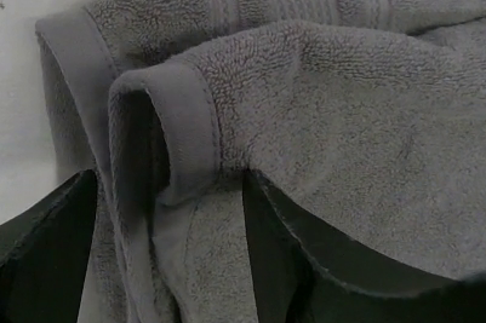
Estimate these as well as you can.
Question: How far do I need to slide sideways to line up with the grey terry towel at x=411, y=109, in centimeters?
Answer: Right by 9.4 centimeters.

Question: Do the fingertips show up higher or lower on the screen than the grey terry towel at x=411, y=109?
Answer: Lower.

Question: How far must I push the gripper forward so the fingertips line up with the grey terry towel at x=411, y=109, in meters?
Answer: Around 0.041 meters.

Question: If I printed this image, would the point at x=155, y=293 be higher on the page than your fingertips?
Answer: No.

